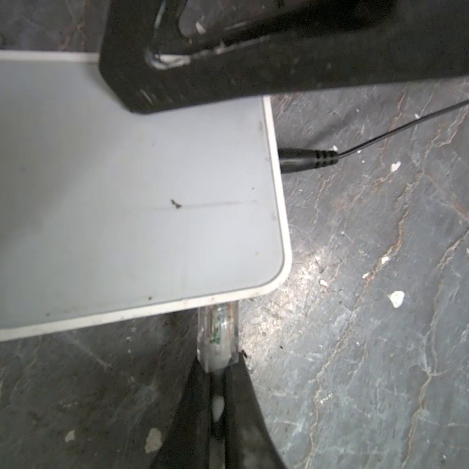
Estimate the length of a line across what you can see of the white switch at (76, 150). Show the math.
Actual span ≈ 7.4 cm
Edges: (74, 328), (78, 53)
Span in pixels = √((78 − 74)² + (328 − 53)²) = 275 px
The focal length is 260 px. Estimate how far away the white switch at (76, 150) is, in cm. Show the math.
Depth = focal length × actual span ÷ span in pixels = 260 × 7.4 ÷ 275 = 7.0 cm
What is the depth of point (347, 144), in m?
0.116
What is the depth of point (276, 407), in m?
0.102
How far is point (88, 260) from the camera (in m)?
0.073
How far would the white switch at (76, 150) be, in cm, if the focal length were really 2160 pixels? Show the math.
Depth = focal length × actual span ÷ span in pixels = 2160 × 7.4 ÷ 275 = 58.1 cm
